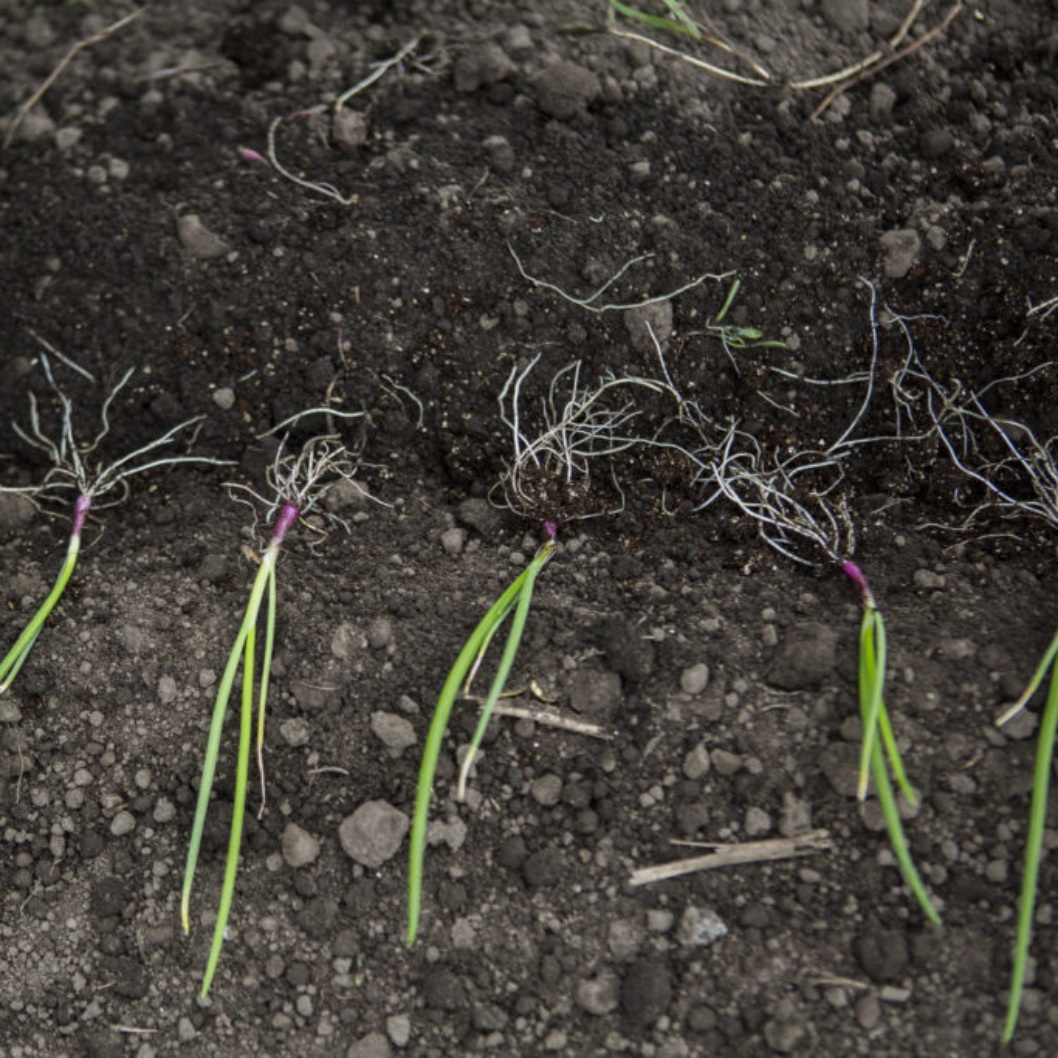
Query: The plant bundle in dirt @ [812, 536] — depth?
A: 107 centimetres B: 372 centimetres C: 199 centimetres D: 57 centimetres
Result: D
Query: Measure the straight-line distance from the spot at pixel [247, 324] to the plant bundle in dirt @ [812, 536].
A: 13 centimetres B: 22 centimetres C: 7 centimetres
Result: B
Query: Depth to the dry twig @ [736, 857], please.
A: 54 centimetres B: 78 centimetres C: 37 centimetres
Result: A
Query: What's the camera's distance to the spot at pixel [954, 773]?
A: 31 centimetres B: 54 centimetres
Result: B
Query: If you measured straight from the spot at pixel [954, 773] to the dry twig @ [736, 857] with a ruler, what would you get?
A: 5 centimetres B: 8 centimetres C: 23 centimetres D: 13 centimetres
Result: B
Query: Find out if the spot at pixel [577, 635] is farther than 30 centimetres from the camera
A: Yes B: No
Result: A
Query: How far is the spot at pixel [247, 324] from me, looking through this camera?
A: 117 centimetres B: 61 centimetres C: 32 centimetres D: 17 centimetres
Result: B
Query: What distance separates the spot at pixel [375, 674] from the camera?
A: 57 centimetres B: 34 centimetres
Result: A
